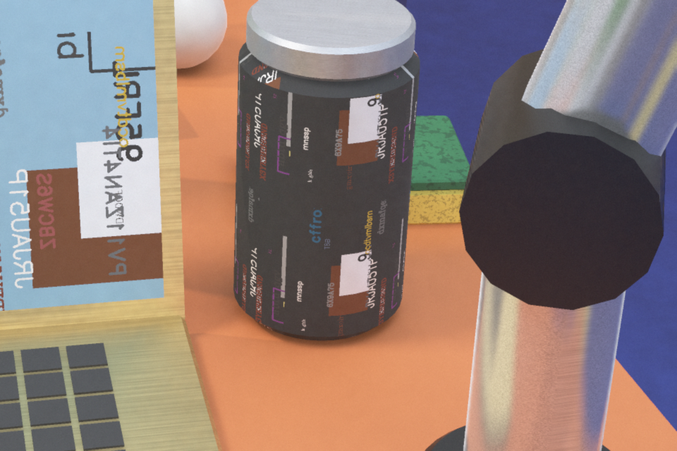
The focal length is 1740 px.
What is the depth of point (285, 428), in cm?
72.1
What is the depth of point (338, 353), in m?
0.771
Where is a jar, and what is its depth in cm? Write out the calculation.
Location: (324, 164)
Opposite edges: (236, 167), (411, 171)
Apparent span = √((411 − 236)² + (171 − 167)²) = 175 px
Physical span ≈ 7.6 cm
Depth = focal length × physical span ÷ apparent span = 1740 × 7.6 ÷ 175 = 75.6 cm
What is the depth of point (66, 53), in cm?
72.6
